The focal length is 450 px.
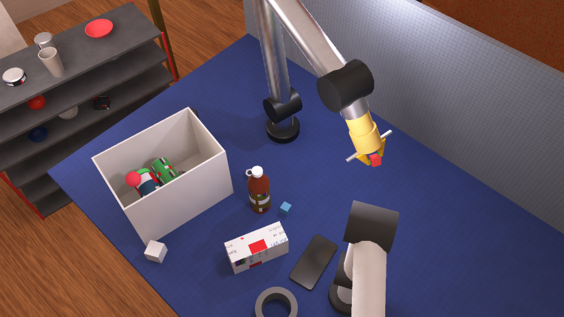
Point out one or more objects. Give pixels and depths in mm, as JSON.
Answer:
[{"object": "cube", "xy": [375, 160], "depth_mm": 1105}, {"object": "box", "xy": [257, 247], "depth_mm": 1210}]

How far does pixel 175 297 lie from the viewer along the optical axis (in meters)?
1.221

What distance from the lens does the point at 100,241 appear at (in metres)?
2.274

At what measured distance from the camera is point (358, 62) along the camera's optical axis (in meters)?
0.975

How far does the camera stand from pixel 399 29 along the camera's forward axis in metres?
1.267

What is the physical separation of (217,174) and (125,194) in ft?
1.093

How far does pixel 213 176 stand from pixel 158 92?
1.324 metres

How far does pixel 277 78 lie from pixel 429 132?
519 mm

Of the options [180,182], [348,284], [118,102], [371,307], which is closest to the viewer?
[371,307]

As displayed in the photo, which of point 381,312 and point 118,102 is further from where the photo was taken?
point 118,102

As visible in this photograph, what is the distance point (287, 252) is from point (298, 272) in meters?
0.069

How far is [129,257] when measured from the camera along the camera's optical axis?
1.288 metres

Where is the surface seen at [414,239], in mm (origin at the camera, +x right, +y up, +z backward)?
(381, -234, -1306)

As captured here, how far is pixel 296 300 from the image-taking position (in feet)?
3.973

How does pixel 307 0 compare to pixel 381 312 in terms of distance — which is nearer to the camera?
pixel 381 312

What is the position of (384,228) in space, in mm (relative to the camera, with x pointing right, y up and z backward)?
(182, -124, -809)

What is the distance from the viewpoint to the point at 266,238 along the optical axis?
48.21 inches

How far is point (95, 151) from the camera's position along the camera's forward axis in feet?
4.931
